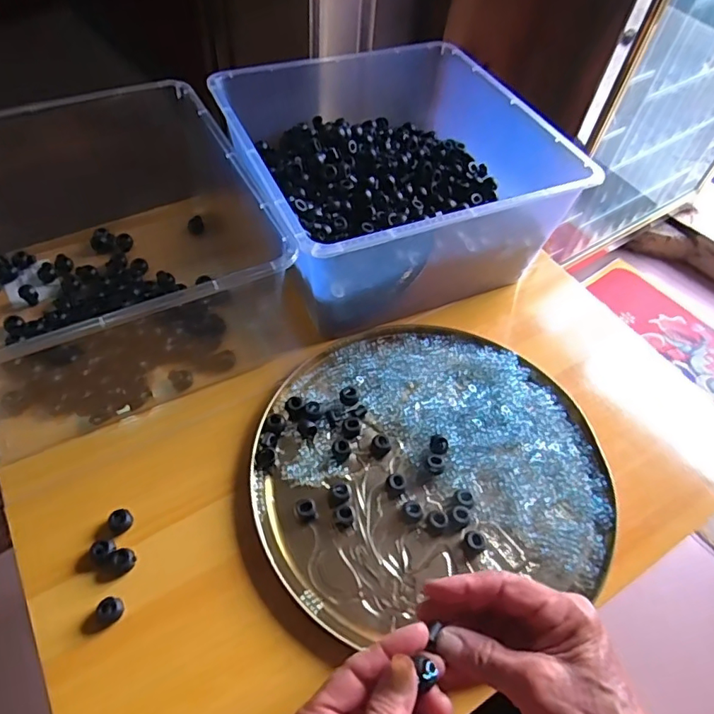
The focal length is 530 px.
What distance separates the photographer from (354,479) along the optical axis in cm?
44.2

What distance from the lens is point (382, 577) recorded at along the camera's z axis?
15.63 inches

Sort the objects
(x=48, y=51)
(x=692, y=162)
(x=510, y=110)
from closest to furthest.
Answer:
(x=510, y=110), (x=692, y=162), (x=48, y=51)

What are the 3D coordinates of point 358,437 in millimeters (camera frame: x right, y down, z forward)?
(2, 71, 466)

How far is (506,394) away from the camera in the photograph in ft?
1.588

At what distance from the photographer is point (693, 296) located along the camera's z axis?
1.342 metres

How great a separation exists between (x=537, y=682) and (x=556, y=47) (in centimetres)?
77.0

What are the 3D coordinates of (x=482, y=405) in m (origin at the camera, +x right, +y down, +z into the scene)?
(0.113, 0.044, 0.475)

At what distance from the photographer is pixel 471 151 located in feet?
2.072

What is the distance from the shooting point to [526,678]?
27.3 centimetres

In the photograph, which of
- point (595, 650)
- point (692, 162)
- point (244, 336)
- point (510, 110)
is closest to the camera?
point (595, 650)

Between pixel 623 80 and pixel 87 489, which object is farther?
pixel 623 80

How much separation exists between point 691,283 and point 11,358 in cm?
147.9

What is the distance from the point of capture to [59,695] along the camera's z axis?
342mm

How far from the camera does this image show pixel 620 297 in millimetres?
1346

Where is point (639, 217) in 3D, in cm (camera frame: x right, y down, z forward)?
(69.5, -34.3, 129.3)

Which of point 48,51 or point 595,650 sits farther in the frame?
point 48,51

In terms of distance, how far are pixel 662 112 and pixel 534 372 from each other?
0.728 metres

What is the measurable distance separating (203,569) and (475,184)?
0.486 meters

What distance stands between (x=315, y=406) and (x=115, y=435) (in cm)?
17.3

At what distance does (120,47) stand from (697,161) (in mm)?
1687

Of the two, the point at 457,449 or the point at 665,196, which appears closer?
the point at 457,449

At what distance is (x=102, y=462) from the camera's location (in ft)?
1.438
